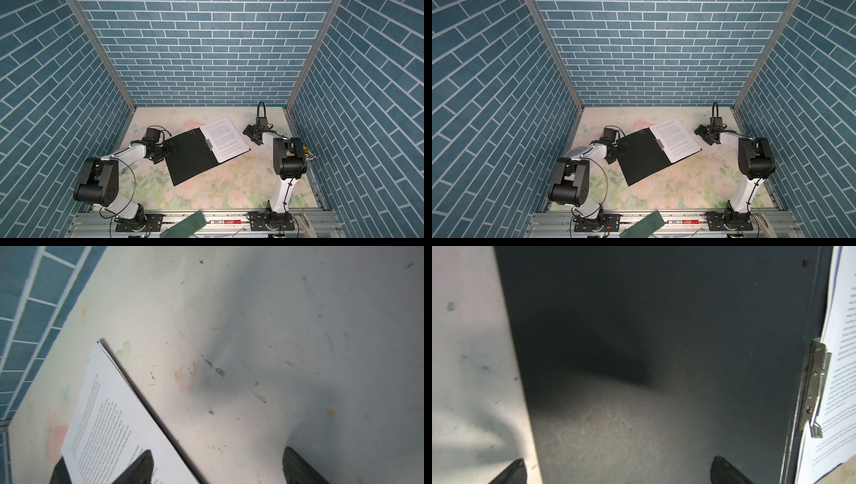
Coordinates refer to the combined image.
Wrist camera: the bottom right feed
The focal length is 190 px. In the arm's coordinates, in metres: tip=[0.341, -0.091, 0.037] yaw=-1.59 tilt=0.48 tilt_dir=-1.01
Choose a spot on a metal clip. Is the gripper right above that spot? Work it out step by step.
Metal clip: at (814, 383)
Where the gripper would land: (602, 440)
Gap right in the image ≈ 0.231 m
Gap up in the image ≈ 0.002 m
Image right, in the arm's axes = (cos(yaw), sin(yaw)) = (cos(-1.59), sin(-1.59)) = (-0.019, -1.000)
Image up, in the arm's axes = (-sin(yaw), cos(yaw)) = (1.000, -0.019)
Move = gap right · image right + gap up · image up = 0.231 · (-0.019, -1.000) + 0.002 · (1.000, -0.019) = (-0.002, -0.231) m
Goal = tip + move = (0.341, -0.091) + (-0.002, -0.231) = (0.339, -0.322) m
Distance to move = √((-0.002)² + (-0.231)²) = 0.231 m
Lined up (within 0.02 m)? 0.231 ≥ 0.02, so no
